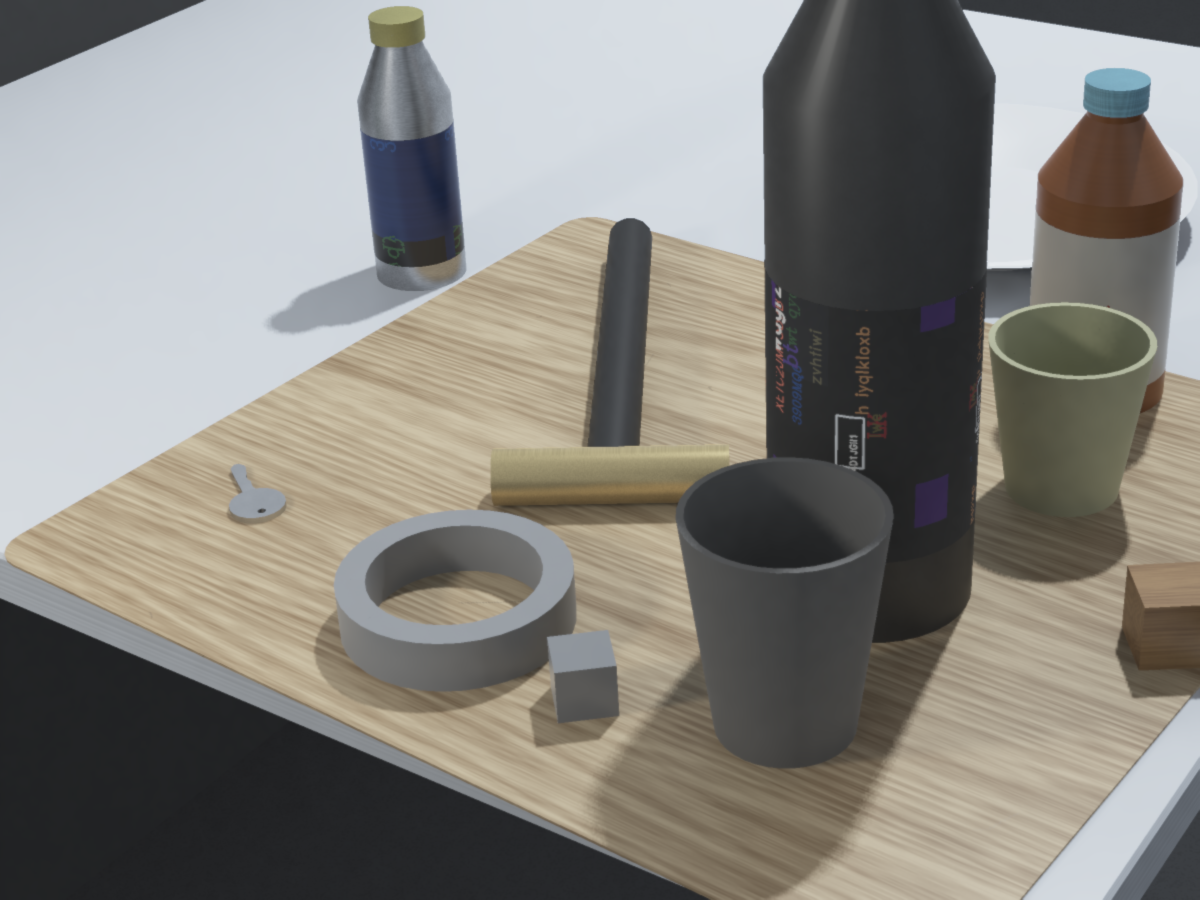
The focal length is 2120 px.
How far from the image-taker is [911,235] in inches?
31.13

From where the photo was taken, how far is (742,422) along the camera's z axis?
1049mm

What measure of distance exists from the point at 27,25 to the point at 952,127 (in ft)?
3.104

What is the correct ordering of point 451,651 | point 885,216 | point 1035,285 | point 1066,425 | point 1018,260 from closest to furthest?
1. point 885,216
2. point 451,651
3. point 1066,425
4. point 1035,285
5. point 1018,260

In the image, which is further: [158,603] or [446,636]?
[158,603]

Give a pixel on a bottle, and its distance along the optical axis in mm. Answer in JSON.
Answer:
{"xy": [410, 157], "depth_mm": 1157}

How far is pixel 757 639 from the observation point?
0.778 metres

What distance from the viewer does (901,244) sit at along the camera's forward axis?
0.792 metres

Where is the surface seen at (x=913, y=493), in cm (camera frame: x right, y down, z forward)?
(12.6, 1.7, 84.9)

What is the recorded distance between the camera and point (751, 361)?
110.4cm

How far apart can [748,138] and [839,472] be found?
59.2 centimetres

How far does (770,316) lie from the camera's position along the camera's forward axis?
843 millimetres

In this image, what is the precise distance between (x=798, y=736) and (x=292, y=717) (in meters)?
0.228

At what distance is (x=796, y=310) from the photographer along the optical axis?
0.823 meters

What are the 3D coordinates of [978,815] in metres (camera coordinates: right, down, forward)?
(0.141, 0.136, 0.788)

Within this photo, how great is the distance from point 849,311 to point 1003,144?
54.5 centimetres

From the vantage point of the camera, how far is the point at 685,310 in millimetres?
1158

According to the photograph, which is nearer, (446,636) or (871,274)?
(871,274)
